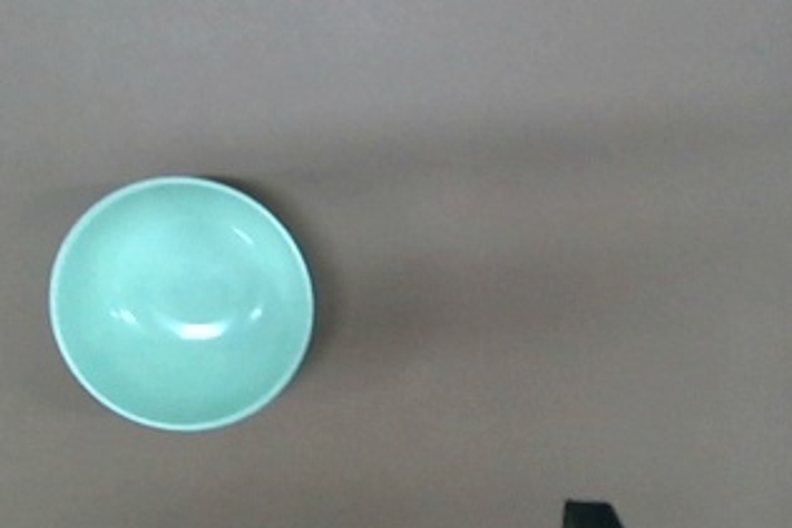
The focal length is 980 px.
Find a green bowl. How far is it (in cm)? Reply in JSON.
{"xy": [184, 300], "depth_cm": 54.6}
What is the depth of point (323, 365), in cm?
56.1
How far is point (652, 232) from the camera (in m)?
0.55
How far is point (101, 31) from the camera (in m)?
0.53
